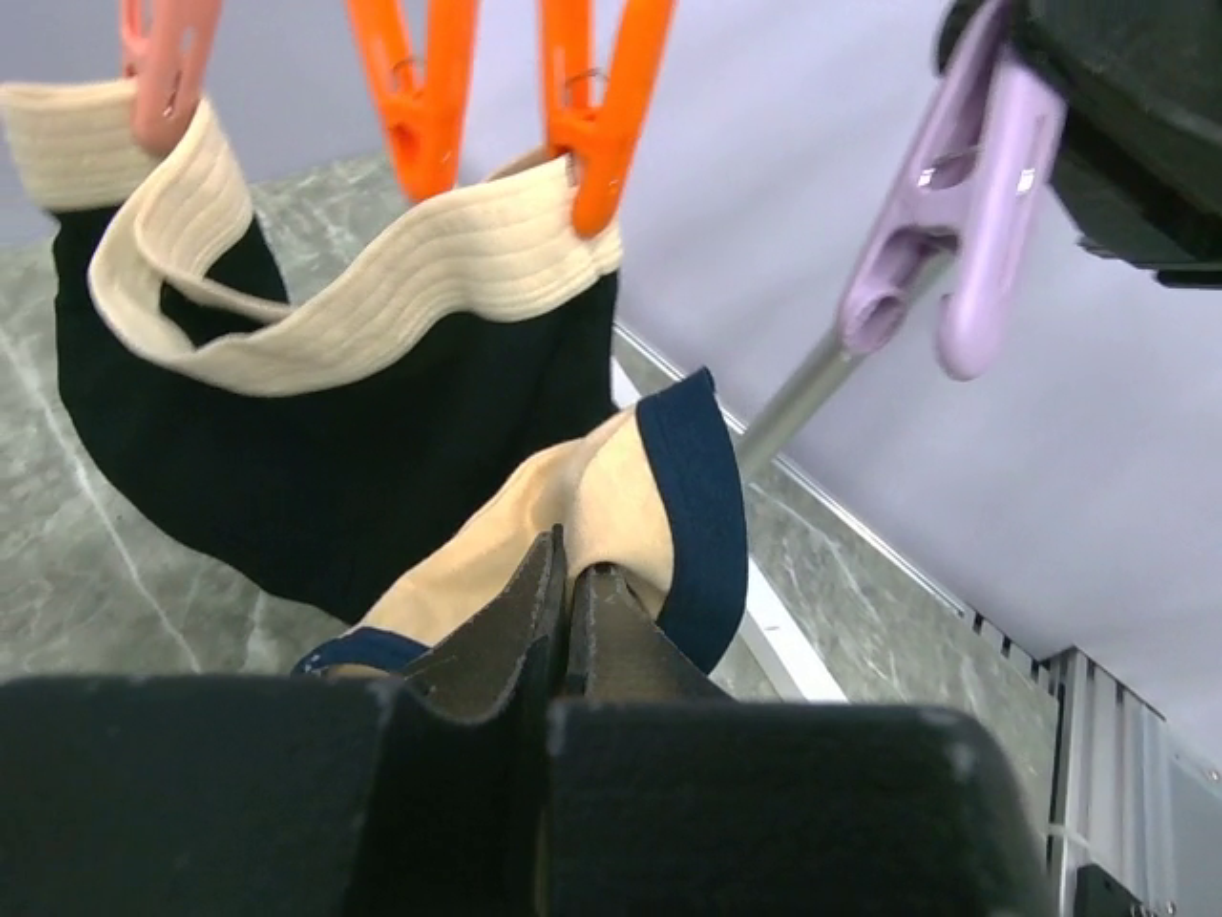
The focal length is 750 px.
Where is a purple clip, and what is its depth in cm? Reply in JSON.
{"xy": [978, 167], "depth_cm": 11.6}
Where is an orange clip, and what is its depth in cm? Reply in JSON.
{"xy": [422, 113], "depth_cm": 19.0}
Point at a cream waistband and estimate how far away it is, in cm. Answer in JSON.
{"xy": [489, 249], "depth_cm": 19.6}
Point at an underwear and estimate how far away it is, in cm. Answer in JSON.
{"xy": [312, 444], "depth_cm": 24.0}
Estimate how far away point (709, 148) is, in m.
0.565
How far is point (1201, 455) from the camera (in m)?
0.504
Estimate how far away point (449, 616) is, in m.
0.144
